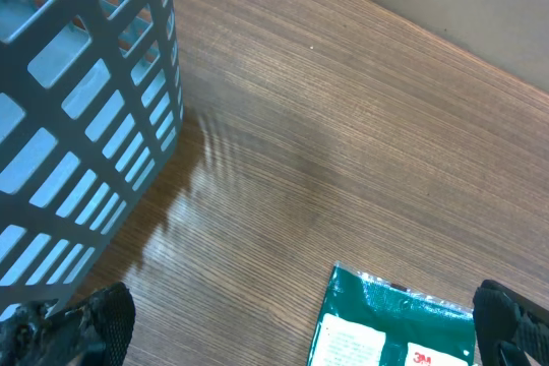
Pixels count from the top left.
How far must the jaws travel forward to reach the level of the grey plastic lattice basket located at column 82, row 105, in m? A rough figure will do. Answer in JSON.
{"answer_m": 0.07}
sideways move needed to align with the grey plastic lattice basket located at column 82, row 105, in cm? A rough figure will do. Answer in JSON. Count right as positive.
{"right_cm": -10}
